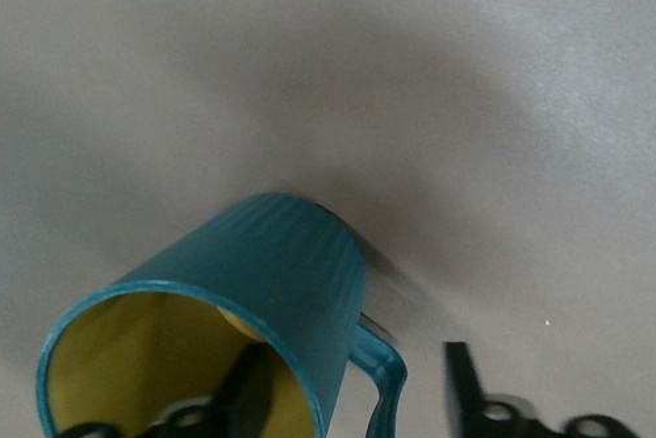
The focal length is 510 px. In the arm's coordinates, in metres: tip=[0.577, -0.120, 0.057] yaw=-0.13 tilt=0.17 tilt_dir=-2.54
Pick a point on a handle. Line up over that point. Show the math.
Handle: at (376, 357)
Going straight down, the gripper lands at: (356, 366)
Gap right in the picture ≈ -0.002 m
Gap up in the picture ≈ -0.032 m
Picture right, in the arm's axes = (cos(yaw), sin(yaw)) = (cos(-0.13), sin(-0.13)) = (0.992, -0.130)
Picture up, in the arm's axes = (-sin(yaw), cos(yaw)) = (0.130, 0.992)
Move = gap right × picture right + gap up × picture up = -0.002 × (0.992, -0.130) + (-0.032) × (0.130, 0.992) = (-0.006, -0.031) m
New position = tip + move = (0.577, -0.120) + (-0.006, -0.031) = (0.571, -0.151) m
Length of the move = √((-0.006)² + (-0.031)²) = 0.032 m
Already lined up (within 0.02 m)? 0.032 ≥ 0.02, so no
